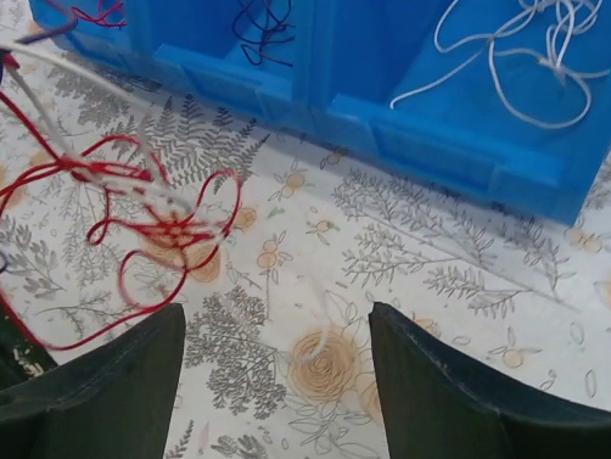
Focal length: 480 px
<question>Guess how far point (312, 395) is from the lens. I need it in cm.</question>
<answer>25.8 centimeters.</answer>
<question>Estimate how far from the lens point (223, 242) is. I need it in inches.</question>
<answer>12.6 inches.</answer>
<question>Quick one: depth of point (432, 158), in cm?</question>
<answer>26.4 centimeters.</answer>
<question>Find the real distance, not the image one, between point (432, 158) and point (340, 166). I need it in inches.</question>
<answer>3.1 inches.</answer>
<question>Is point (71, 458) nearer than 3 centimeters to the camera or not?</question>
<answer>No.</answer>
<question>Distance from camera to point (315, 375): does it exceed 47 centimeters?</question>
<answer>No.</answer>
